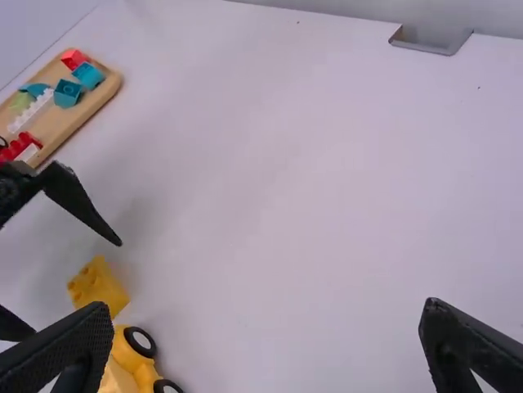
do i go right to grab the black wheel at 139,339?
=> no
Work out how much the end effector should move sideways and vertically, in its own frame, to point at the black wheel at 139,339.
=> Left: 3.5 in, down: 4.6 in.
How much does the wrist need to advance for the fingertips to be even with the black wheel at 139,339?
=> 3.6 in.
